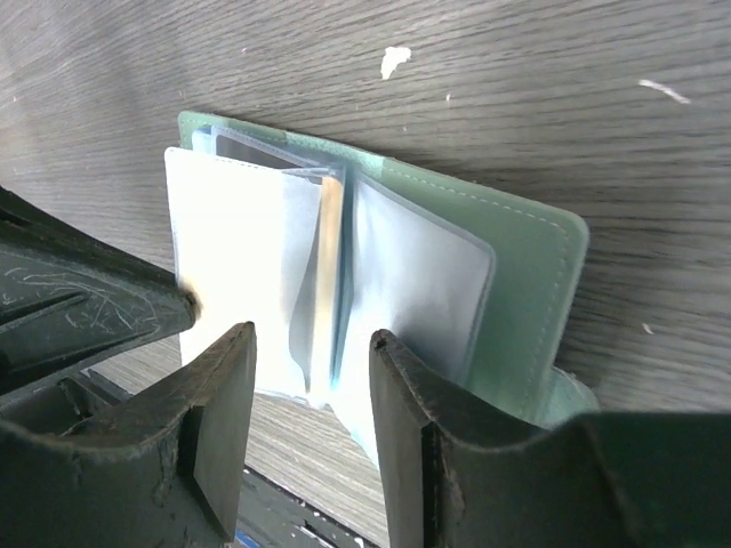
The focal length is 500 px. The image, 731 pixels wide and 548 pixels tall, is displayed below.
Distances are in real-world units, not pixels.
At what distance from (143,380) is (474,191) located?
0.29 metres

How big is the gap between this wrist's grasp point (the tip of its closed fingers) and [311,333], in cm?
1.5

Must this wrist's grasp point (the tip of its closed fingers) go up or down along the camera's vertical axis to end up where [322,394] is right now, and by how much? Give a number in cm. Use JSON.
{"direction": "down", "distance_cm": 2.3}

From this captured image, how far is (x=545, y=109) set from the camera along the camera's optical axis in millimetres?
117

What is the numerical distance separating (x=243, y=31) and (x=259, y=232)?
0.237 ft

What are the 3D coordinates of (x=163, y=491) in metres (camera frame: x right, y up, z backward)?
(-0.026, -0.028, -0.060)

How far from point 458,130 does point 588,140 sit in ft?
0.10

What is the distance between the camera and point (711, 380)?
0.373 ft

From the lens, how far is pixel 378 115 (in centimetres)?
14.4

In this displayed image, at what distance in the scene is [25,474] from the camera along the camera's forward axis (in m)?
0.04

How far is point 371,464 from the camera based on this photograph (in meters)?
0.20

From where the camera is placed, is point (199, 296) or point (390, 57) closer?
point (390, 57)

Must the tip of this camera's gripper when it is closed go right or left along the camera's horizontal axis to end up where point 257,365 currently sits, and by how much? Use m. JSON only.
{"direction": "left", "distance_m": 0.022}

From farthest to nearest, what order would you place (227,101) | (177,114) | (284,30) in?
1. (177,114)
2. (227,101)
3. (284,30)

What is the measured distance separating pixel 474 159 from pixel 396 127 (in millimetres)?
25

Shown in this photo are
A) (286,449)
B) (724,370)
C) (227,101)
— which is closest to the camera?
(724,370)

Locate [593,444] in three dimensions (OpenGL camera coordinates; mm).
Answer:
(16, -12, -36)

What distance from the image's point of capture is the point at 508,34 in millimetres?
116

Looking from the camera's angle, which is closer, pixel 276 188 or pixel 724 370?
pixel 724 370

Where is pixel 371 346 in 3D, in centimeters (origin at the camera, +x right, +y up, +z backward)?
(0.1, -2.0, -13.8)

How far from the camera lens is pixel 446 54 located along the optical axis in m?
0.13

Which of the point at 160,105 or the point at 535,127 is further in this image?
the point at 160,105

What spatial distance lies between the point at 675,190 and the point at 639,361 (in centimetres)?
4.1

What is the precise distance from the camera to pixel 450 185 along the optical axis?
130 millimetres

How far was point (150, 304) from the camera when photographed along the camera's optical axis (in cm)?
16.1

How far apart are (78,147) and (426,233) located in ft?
0.81

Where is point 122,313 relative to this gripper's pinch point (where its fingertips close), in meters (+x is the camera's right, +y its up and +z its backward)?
(-0.065, 0.007, -0.012)
